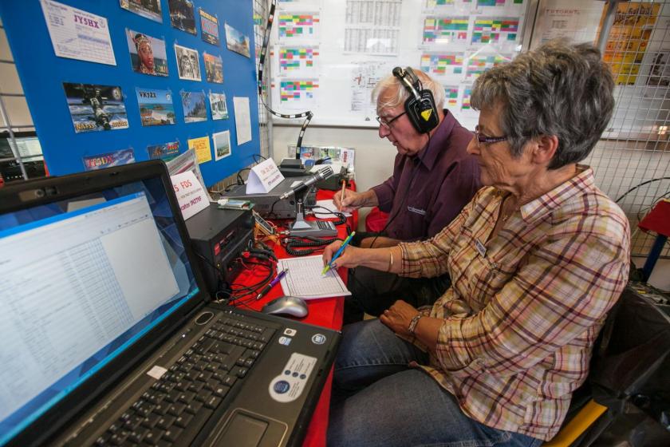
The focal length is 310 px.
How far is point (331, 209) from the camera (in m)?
1.50
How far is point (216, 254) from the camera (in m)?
0.79
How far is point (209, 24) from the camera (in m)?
1.20
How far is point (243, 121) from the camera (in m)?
1.59
